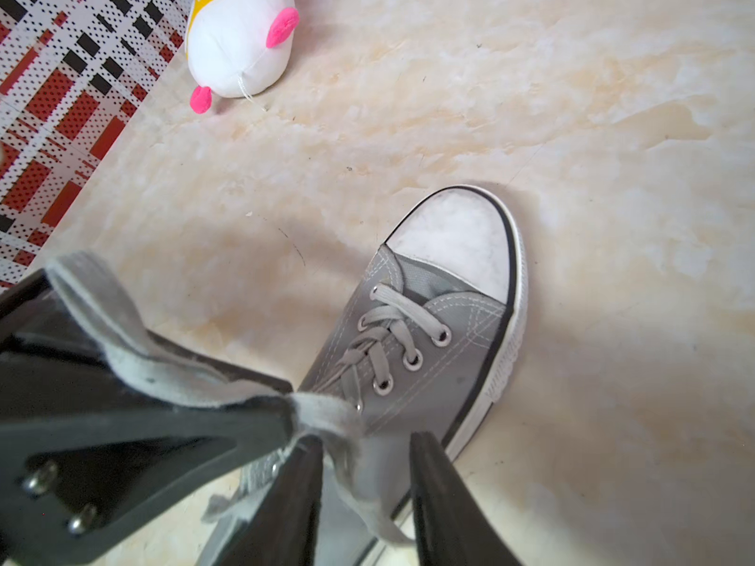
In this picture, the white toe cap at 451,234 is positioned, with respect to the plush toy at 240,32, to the right.
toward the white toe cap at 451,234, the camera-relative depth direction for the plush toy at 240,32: closer
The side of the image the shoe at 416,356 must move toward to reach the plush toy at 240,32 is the left.
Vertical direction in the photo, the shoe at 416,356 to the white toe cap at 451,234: up.
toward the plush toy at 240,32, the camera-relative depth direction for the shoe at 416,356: farther
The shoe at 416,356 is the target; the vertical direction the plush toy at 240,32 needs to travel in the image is down.
